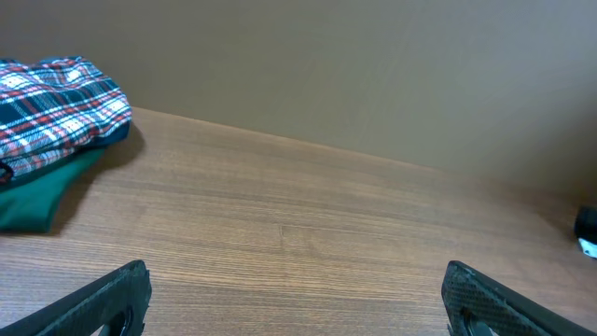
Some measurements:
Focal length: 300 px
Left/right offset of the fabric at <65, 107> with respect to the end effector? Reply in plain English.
From here, 0.277 m to the left.

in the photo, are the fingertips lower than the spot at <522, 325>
No.

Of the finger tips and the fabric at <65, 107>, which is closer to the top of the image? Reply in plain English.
The fabric at <65, 107> is closer to the top edge than the finger tips.

